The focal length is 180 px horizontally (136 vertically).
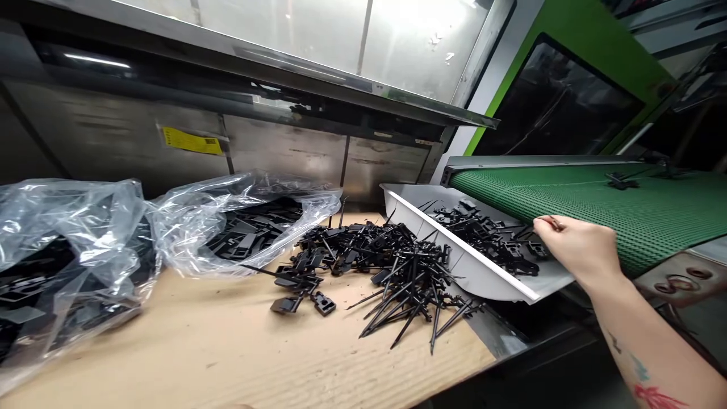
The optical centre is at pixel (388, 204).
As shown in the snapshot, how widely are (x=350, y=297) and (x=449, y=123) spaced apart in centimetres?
61.9

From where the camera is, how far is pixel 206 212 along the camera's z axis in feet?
0.945

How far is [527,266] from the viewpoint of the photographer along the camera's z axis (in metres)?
0.387

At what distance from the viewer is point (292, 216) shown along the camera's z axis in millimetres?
422

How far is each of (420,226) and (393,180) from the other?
281 millimetres

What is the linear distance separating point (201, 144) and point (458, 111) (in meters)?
0.543

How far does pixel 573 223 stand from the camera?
21.7cm

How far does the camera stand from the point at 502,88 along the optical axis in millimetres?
600

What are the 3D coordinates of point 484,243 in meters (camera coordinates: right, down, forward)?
(0.188, 0.102, 0.355)

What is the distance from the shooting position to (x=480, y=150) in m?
2.121

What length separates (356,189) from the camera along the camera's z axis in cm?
74.2

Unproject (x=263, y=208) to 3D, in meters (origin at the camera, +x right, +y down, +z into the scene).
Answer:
(-0.296, 0.012, 0.429)

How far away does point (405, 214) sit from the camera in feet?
1.494

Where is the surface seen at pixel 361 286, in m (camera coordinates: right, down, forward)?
(-0.043, 0.178, 0.294)

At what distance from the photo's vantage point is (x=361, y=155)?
0.516 m
